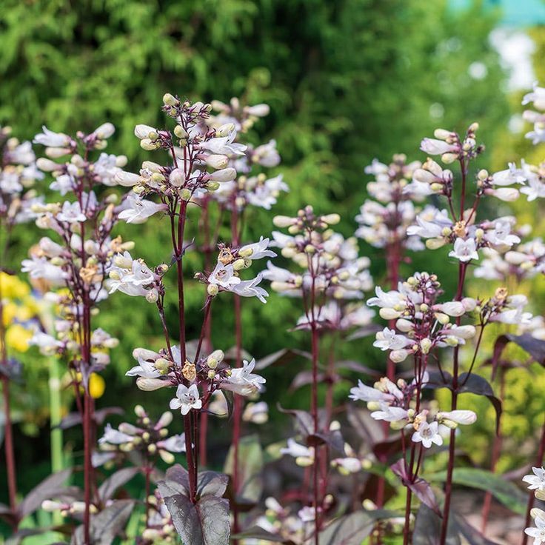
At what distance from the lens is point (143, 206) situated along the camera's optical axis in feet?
4.95

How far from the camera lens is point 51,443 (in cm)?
571

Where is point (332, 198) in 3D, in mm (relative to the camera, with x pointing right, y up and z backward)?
(552, 674, -6504)

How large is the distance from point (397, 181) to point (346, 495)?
10.8ft

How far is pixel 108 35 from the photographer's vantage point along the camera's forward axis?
5160 millimetres

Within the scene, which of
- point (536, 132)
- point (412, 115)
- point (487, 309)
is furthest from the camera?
point (412, 115)

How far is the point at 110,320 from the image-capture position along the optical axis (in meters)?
4.88

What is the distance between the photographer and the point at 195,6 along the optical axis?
16.6 feet

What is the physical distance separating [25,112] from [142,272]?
4.18 m

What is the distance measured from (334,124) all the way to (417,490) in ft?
13.9

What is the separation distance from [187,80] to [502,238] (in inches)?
158

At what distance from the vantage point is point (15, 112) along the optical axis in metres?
5.16

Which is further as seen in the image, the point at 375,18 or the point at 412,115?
the point at 412,115

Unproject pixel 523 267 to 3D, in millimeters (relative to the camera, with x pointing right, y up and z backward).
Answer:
(739, 14, -2088)

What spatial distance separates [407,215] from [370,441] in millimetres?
823

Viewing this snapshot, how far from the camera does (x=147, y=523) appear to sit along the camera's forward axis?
1.98m

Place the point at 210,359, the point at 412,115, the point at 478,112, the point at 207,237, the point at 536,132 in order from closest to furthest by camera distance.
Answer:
1. the point at 210,359
2. the point at 536,132
3. the point at 207,237
4. the point at 412,115
5. the point at 478,112

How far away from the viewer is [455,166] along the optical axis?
616 centimetres

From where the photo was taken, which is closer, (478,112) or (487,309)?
(487,309)

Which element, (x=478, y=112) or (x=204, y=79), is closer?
(x=204, y=79)

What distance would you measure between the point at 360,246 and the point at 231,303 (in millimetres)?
1453

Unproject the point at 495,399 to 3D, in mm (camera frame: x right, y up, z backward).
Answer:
(540, -308, -1725)

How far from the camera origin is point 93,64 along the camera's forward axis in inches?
206
